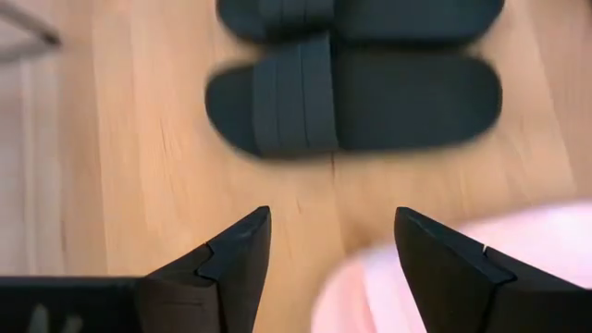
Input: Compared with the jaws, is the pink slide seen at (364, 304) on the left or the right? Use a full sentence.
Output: To reach the pink slide seen at (364, 304), the hand has to go right.
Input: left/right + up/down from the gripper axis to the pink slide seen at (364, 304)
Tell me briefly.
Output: It's 0.041 m right and 0.123 m down.
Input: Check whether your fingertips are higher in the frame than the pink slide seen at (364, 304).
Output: Yes.
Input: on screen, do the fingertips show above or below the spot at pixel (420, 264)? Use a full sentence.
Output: In the picture, the fingertips are above the spot at pixel (420, 264).
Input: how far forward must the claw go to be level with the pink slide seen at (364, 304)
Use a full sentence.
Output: Ignoring sideways offset, the pink slide seen at (364, 304) is ahead of the fingertips along the approach axis by 0.086 m.
